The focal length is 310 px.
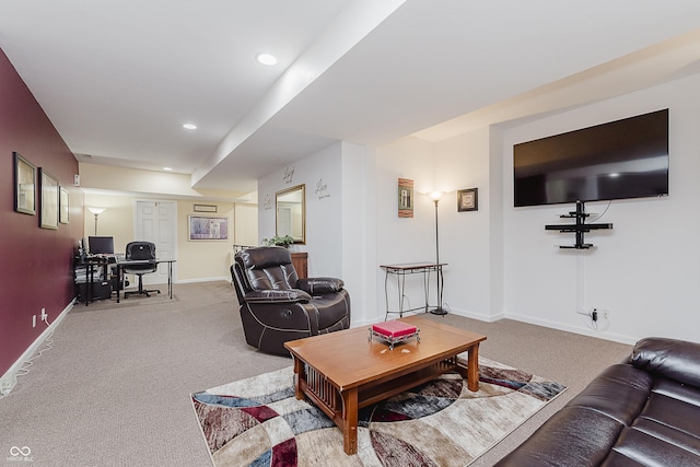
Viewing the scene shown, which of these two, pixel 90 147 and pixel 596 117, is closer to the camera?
pixel 596 117

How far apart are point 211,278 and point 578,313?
25.7 feet

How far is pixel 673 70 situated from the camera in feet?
9.26

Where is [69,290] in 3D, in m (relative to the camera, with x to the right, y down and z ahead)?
(-4.35, 0.88, 4.86)

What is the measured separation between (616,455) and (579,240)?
304 cm

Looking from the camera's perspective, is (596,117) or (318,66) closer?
(318,66)

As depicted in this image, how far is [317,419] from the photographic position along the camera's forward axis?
1.88 m

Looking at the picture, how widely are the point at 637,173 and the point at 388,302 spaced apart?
3.03 meters

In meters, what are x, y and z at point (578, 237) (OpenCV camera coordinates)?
(2.50, 0.05, 3.44)

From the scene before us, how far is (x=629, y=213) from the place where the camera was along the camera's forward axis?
3223 millimetres

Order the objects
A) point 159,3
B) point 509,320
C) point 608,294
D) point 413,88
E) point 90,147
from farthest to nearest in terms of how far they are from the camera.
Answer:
point 90,147 → point 509,320 → point 608,294 → point 413,88 → point 159,3

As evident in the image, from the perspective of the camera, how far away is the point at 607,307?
3.35 metres

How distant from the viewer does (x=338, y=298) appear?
126 inches

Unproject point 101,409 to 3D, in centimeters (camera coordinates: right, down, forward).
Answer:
(-160, 113, 201)

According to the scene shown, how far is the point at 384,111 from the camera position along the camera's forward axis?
2.98 metres

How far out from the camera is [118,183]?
21.6ft

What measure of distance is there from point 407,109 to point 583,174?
7.11 ft

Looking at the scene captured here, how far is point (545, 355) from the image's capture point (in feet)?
9.45

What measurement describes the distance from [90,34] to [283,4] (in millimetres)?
1530

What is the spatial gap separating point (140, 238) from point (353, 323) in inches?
245

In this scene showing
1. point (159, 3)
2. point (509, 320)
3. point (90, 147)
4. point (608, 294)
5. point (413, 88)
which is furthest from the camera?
point (90, 147)

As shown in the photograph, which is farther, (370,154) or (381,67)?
(370,154)

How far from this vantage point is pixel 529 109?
3688 millimetres
